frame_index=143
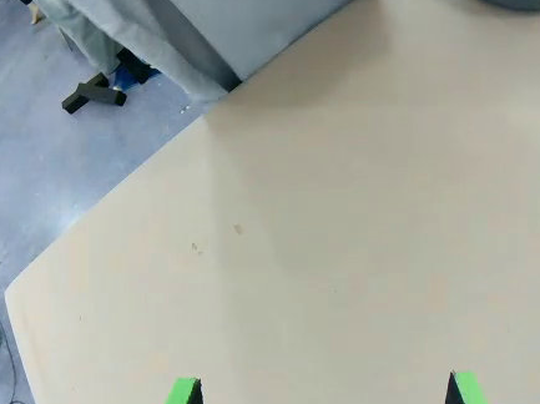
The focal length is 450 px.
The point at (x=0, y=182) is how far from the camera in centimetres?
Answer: 226.0
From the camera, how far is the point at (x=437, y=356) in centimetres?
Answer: 38.4
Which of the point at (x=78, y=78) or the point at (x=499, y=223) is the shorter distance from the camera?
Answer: point at (x=499, y=223)
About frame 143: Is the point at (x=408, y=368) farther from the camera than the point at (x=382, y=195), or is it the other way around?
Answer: point at (x=382, y=195)
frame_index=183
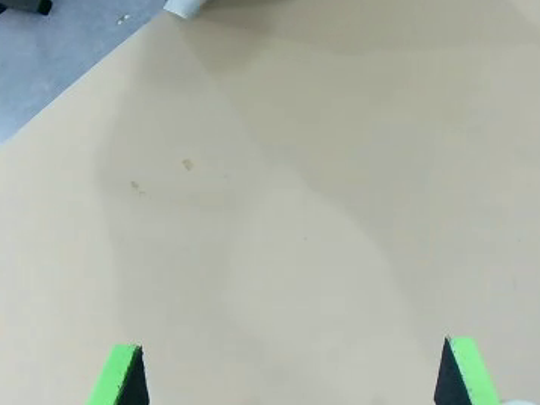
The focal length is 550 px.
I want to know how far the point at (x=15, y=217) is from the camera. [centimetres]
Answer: 55.3
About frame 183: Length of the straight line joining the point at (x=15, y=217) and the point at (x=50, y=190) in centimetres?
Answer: 5.2
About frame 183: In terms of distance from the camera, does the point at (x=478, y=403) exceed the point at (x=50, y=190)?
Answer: nope
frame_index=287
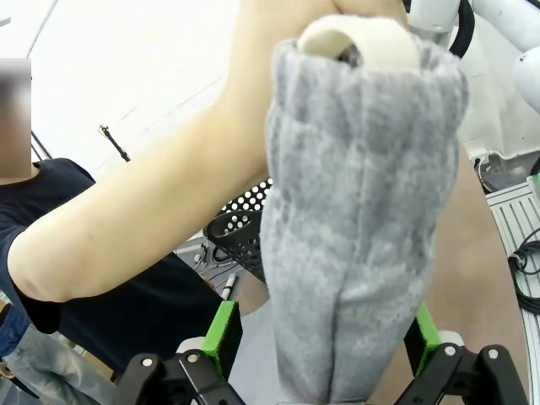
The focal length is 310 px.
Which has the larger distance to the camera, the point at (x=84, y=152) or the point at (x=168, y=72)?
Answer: point at (x=84, y=152)
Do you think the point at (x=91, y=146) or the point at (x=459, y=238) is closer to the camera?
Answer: point at (x=459, y=238)
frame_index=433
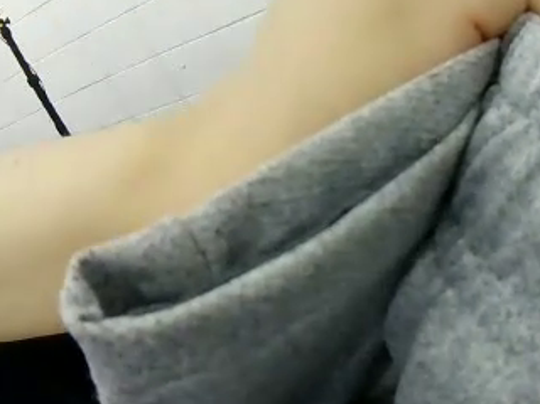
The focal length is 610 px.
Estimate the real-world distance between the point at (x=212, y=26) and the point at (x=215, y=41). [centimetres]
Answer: 5.5
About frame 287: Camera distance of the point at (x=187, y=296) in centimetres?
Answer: 62.3
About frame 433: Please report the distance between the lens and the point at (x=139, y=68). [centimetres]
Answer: 221.5
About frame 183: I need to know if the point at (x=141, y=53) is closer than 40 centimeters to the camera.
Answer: nope
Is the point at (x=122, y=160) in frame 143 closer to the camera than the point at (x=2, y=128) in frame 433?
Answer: yep
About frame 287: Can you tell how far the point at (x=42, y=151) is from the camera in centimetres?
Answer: 260.9
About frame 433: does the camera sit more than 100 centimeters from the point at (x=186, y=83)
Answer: yep
